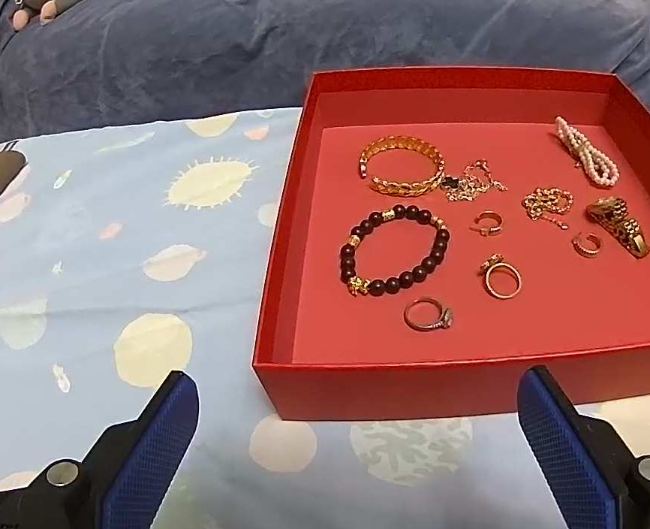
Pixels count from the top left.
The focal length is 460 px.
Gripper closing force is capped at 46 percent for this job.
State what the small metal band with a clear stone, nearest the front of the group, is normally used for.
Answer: Wearing on a finger
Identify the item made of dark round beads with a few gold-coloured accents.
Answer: It is a beaded bracelet.
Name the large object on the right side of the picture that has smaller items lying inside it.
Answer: A red open box
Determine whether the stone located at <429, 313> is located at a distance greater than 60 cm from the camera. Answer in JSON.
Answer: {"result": false}
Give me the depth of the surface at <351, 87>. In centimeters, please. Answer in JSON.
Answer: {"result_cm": 32.8}
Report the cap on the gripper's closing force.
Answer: 46 percent
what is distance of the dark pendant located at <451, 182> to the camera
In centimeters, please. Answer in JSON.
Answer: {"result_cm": 29.0}
